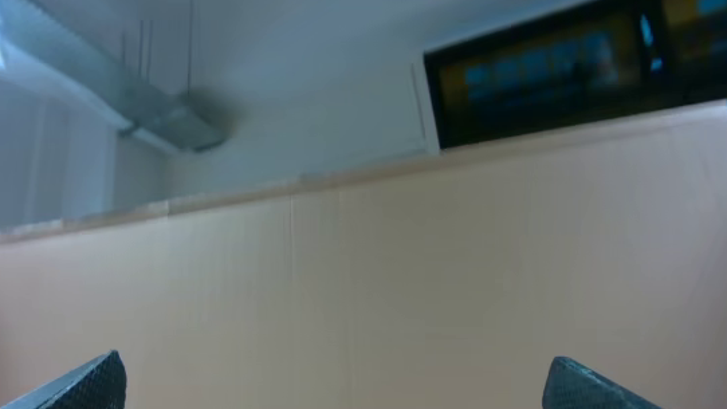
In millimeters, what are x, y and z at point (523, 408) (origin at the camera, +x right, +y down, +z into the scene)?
(218, 278, 596)

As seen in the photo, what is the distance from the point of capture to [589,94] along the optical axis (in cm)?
244.9

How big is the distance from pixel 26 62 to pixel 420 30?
2.20m

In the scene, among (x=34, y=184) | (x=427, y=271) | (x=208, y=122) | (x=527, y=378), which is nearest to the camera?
(x=527, y=378)

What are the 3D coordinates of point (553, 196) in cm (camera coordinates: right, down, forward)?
(28.2, -1.2, 66.7)

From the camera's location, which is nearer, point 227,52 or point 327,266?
point 327,266

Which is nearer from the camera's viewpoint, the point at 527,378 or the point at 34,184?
the point at 527,378

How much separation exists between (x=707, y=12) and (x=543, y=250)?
8.388 feet

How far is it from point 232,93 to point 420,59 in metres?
1.23

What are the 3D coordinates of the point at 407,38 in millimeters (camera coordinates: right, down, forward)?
(258, -1000, 2664)

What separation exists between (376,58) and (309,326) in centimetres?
234.1

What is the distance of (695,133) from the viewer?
0.64 metres

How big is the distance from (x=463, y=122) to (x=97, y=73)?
2067 mm

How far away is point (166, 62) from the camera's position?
8.462 ft

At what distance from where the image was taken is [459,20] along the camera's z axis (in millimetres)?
2591

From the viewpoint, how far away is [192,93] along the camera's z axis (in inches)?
110.67

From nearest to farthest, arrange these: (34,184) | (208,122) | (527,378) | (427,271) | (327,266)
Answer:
(527,378) → (427,271) → (327,266) → (34,184) → (208,122)

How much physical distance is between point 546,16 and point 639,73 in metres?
0.60

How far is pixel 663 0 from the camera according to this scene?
8.152 feet

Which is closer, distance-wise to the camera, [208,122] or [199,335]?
[199,335]

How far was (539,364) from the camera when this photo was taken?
60.6cm

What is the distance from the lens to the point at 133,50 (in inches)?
97.06

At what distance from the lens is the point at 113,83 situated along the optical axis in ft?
7.80
